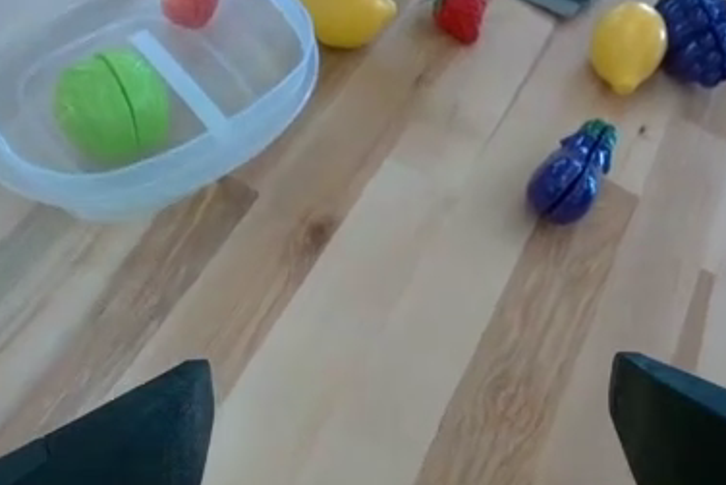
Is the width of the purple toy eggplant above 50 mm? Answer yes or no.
no
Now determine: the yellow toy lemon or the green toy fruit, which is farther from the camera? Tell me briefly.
The yellow toy lemon is farther.
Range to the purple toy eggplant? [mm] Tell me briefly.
The depth is 316 mm.
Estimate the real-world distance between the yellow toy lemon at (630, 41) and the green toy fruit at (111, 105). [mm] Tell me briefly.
290 mm or so.
